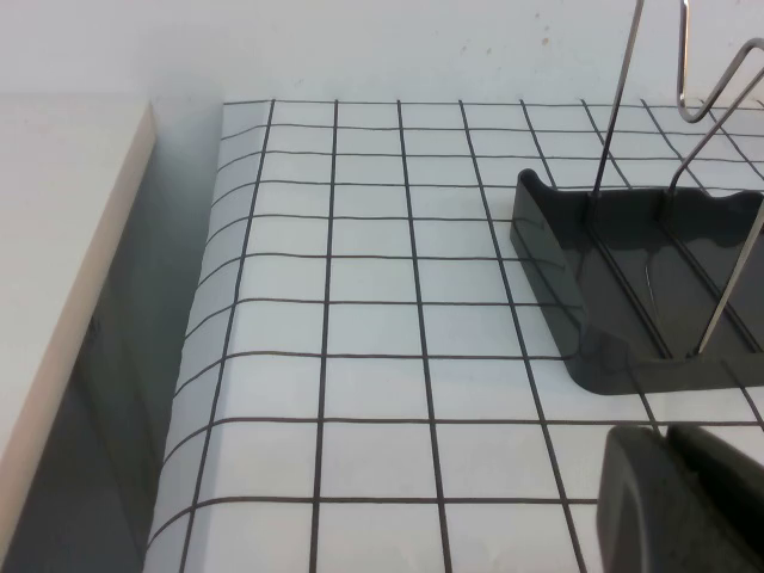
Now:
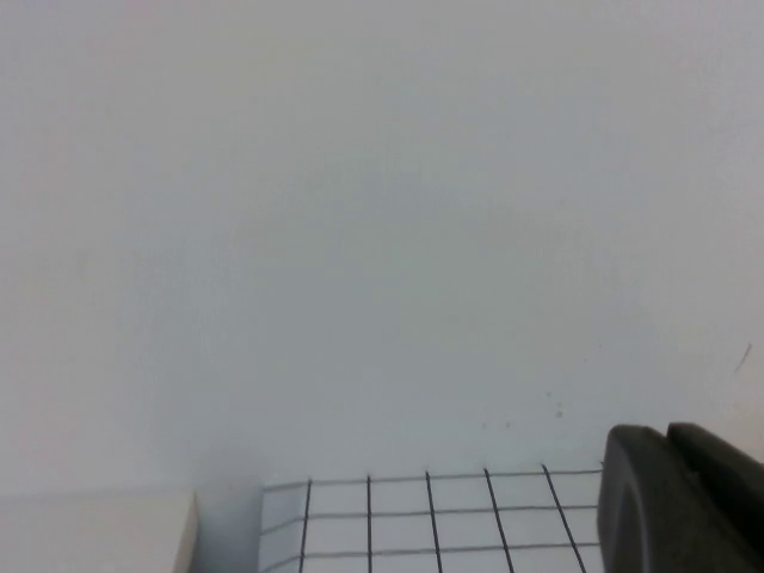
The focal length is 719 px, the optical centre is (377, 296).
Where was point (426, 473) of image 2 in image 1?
[398, 100]
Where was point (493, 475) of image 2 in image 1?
[468, 104]
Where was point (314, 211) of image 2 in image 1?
out of view
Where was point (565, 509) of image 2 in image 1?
[538, 132]
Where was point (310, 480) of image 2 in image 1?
[275, 99]
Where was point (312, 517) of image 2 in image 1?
[274, 126]
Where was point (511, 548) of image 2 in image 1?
[479, 157]
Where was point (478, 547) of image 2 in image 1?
[445, 155]
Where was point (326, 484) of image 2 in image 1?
[291, 102]
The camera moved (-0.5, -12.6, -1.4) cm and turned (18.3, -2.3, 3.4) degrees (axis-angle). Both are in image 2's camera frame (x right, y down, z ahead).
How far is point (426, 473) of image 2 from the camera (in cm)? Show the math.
In image 1: (398, 100)
Lens distortion: small
Without the rotation = (398, 100) rotated by (-18.3, 2.3, -3.4) degrees = (421, 332)
Parallax in y = 332 - 473 = -141 px
Pixels from centre = 332 - 296 = 36 px
Depth = (focal length · move down - pixels from centre · move ahead) / parallax = (719 · (-12.6) - 36 · (-1.4)) / (-141) = (-9059.4 - (-50.4)) / (-141) = -9009 / (-141) = 63.9 cm
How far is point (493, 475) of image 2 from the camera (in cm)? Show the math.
In image 1: (468, 104)
Lens distortion: small
Without the rotation = (468, 104) rotated by (-18.3, 2.3, -3.4) degrees = (490, 332)
Parallax in y = 332 - 475 = -143 px
Pixels from centre = 332 - 296 = 36 px
Depth = (focal length · move down - pixels from centre · move ahead) / parallax = (719 · (-12.6) - 36 · (-1.4)) / (-143) = (-9059.4 - (-50.4)) / (-143) = -9009 / (-143) = 63.0 cm
